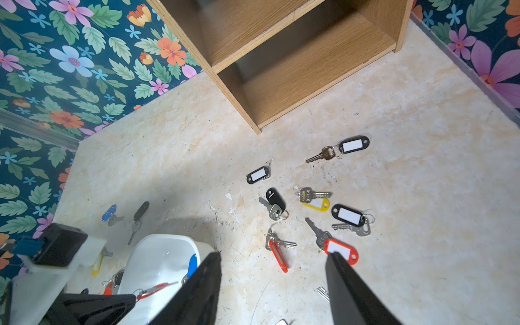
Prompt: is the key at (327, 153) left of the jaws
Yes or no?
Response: no

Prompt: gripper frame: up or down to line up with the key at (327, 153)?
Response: down

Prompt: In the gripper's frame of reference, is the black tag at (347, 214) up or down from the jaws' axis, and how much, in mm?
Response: down: 107 mm

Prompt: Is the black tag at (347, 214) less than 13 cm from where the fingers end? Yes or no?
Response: no

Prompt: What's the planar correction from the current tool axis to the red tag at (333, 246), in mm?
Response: right: 95 mm, down: 140 mm

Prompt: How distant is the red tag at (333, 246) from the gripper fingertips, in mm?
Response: 210 mm

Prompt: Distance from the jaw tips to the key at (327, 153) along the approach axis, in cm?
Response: 23.3 cm

